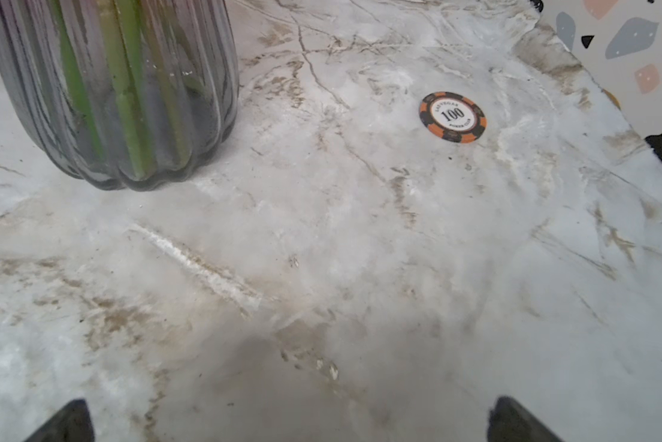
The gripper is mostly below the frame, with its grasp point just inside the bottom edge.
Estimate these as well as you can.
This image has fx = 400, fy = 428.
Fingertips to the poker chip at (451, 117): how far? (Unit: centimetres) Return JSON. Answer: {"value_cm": 19.8}
